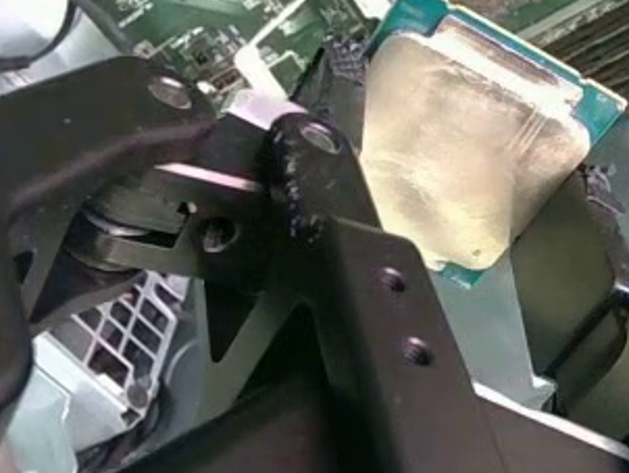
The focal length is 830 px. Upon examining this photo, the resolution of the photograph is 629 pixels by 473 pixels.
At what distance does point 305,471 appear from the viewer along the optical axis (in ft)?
0.232

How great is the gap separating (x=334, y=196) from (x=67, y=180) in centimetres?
3.1

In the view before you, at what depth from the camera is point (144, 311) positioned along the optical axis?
15.13 inches

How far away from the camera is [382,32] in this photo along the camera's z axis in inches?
5.27

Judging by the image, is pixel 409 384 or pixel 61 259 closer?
pixel 409 384

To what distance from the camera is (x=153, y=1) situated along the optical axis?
1.053ft

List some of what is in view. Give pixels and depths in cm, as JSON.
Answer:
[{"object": "cpu", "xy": [469, 151], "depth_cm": 14.4}]

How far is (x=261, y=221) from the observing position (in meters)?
0.110

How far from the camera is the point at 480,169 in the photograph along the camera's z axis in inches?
5.75

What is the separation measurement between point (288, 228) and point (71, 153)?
0.083 feet

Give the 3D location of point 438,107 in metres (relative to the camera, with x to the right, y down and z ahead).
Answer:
(0.021, -0.022, 0.139)

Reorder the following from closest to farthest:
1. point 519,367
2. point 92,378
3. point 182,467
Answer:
point 182,467
point 519,367
point 92,378

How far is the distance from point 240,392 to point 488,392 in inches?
1.11

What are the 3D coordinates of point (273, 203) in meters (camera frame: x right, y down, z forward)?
(-0.005, -0.004, 0.105)

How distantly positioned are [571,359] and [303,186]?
0.054m

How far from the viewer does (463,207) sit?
152mm

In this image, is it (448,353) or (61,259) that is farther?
(61,259)

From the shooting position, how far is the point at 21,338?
6.8cm
